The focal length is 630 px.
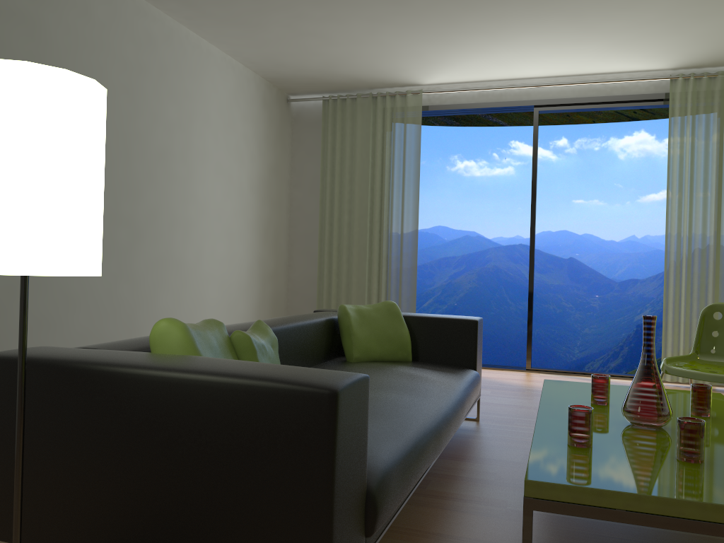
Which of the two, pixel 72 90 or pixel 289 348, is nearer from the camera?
pixel 72 90

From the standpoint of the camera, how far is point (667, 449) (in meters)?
1.96

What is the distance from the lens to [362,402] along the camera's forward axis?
1.52m

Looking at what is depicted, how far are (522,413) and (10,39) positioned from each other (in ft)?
11.8

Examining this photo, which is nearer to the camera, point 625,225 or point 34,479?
point 34,479

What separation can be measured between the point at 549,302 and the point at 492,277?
1122 mm

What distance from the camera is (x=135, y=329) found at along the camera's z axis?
4.18m

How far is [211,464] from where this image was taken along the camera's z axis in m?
1.42

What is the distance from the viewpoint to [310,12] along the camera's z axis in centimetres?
429

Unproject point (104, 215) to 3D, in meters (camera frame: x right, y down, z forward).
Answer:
(-1.59, -0.34, 3.87)

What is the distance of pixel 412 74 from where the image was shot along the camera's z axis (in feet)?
18.3

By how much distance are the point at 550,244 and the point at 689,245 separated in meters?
6.45

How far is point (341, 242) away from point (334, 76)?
5.13 ft

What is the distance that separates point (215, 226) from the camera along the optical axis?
16.7 ft

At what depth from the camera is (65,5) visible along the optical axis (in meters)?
3.53

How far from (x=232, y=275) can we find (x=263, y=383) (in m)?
4.09

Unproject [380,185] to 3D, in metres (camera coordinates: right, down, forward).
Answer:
(0.18, -0.83, 6.05)

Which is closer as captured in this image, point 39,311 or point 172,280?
point 39,311

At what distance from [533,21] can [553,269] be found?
7811mm

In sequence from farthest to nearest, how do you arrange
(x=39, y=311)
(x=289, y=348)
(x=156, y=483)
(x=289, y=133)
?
(x=289, y=133), (x=39, y=311), (x=289, y=348), (x=156, y=483)

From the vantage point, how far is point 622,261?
11.2m

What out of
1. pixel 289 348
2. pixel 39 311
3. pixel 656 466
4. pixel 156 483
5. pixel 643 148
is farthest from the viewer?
pixel 643 148

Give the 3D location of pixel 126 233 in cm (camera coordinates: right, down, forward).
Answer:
(-153, -25, 407)
